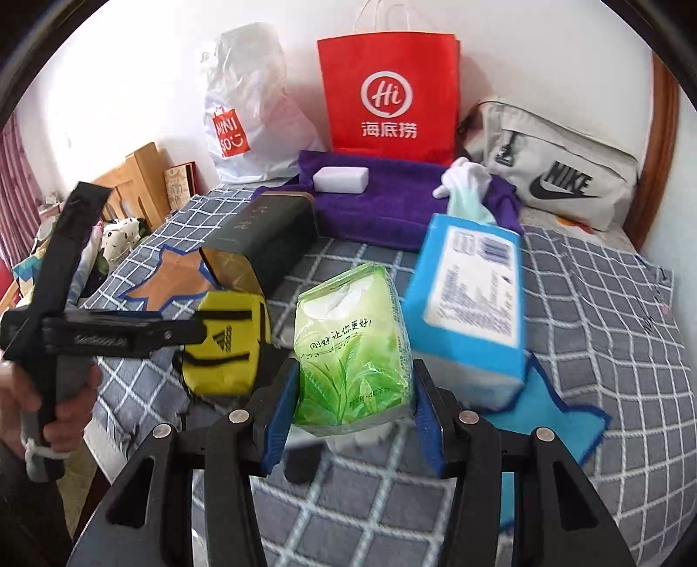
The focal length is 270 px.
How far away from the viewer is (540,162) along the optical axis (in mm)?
311

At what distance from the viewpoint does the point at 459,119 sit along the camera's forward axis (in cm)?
40.5

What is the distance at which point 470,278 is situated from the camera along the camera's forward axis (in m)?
0.18

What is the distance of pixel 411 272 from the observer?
0.900ft

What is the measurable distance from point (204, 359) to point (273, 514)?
0.13 meters

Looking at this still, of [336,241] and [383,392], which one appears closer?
[383,392]

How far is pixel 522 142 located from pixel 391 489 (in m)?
0.48

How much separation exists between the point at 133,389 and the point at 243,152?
42.2cm

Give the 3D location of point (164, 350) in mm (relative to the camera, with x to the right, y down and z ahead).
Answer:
(-197, 55, 224)

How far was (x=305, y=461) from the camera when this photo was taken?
6.18 inches

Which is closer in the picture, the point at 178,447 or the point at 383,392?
the point at 178,447

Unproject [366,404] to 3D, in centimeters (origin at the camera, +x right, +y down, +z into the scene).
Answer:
(0.5, 4.0, 9.6)

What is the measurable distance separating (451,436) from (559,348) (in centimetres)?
20.4

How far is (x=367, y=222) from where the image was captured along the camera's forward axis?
0.29 m

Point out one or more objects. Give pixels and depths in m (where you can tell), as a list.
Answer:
- green tissue pack (353,349): 0.110 m
- checked bedspread (588,332)
- white plastic bag (248,113): 0.350 m
- red paper bag (388,95): 0.346 m
- purple towel (384,200): 0.379 m
- grey Nike bag (562,174): 0.301 m

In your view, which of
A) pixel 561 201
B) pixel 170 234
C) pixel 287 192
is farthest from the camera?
pixel 170 234

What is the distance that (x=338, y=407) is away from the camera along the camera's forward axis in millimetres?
99

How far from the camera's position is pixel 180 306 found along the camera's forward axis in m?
0.27
